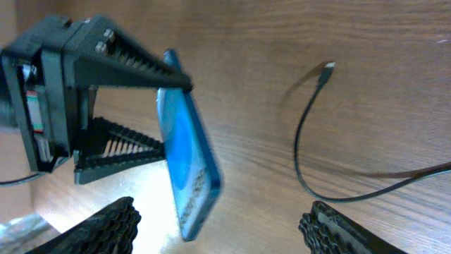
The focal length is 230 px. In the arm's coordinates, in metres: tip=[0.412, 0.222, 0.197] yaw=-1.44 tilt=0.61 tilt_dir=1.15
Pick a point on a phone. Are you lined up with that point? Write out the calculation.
Phone: at (194, 173)
Spot straight below the gripper: (313, 138)
Offset right in the picture ≈ -0.039 m
Offset up in the picture ≈ -0.001 m
Picture right, in the arm's axes = (cos(yaw), sin(yaw)) = (cos(-1.44), sin(-1.44)) = (0.130, -0.991)
Picture up, in the arm's axes = (-sin(yaw), cos(yaw)) = (0.991, 0.130)
Move = offset right × picture right + offset up × picture up = -0.039 × (0.130, -0.991) + (-0.001) × (0.991, 0.130) = (-0.006, 0.039) m
New position = tip + move = (0.412, 0.222) + (-0.006, 0.039) = (0.406, 0.261) m
Distance to move = √((-0.006)² + 0.039²) = 0.039 m
Lined up (within 0.02 m)? 0.039 ≥ 0.02, so no
